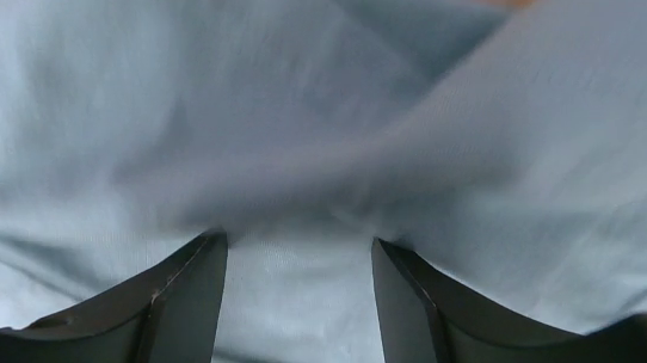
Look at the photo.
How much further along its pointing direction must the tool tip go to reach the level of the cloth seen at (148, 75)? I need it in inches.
That'd be 1.0 inches.
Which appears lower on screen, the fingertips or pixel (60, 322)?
Pixel (60, 322) is lower in the image.
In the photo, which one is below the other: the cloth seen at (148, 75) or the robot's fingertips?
The robot's fingertips appear below the cloth seen at (148, 75) in the photo.
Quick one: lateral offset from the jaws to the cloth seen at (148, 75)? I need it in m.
0.041 metres left.
